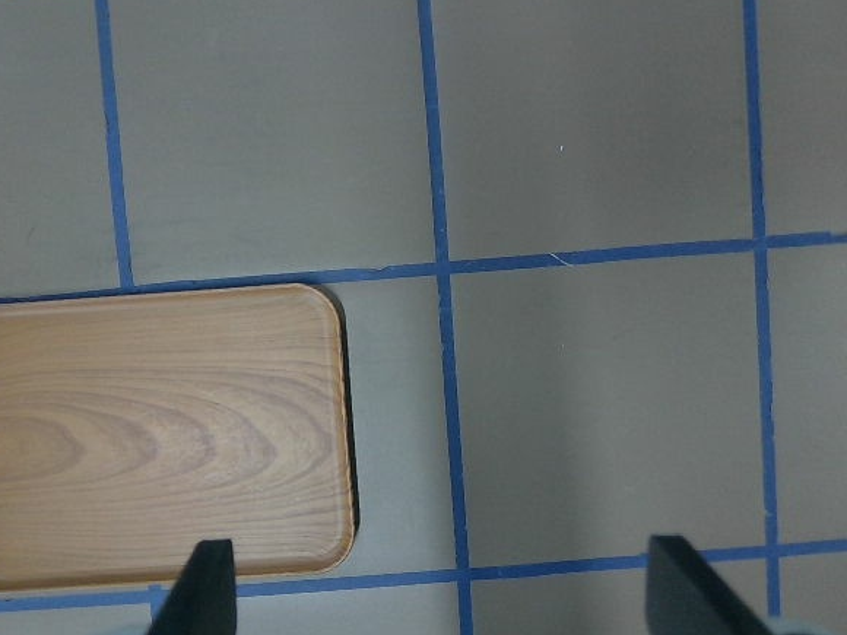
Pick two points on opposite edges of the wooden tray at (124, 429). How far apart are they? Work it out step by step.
Physical size: about 22.3 cm
Opposite edges: (136, 297), (155, 579)
Size in the image = sqrt((155 - 136)^2 + (579 - 297)^2) = 283 px
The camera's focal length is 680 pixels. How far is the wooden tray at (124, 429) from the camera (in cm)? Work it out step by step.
Distance from the camera = focal length * physical size / size in the image = 680 * 22.3 / 283 = 53.6 cm
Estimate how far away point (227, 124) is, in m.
0.517
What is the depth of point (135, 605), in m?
0.535
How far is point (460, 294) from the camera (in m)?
0.521
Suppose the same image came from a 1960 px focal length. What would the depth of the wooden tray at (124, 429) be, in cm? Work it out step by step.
Distance from the camera = focal length * physical size / size in the image = 1960 * 22.3 / 283 = 154.4 cm
